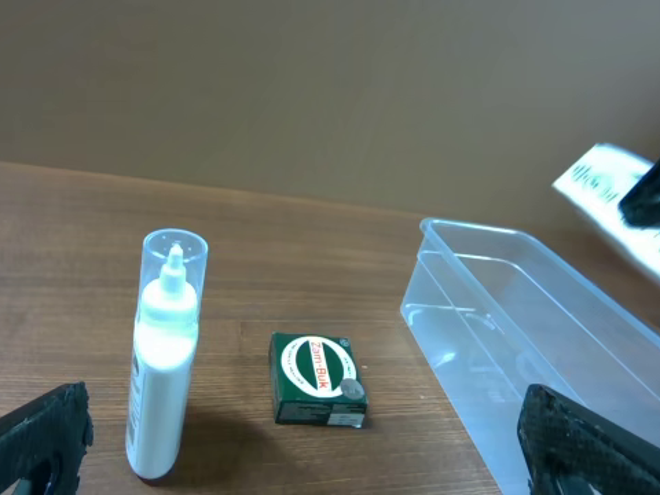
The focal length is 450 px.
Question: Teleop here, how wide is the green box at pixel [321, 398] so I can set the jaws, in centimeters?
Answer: About 6 centimeters.

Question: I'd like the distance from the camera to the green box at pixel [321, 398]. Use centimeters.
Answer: About 30 centimeters.

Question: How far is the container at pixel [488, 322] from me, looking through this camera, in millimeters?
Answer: About 307 millimeters.

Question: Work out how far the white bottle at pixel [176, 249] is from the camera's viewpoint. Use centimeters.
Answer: About 20 centimeters.

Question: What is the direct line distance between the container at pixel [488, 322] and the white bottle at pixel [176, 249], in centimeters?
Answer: About 22 centimeters.

